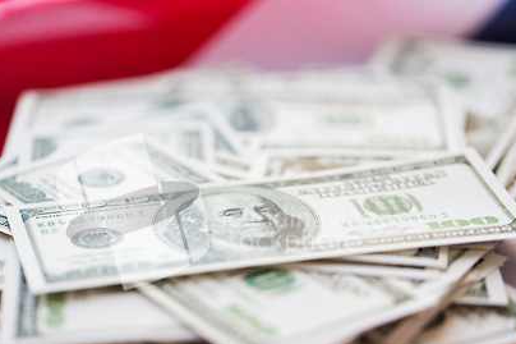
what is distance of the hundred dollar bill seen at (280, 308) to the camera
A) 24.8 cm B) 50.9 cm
A
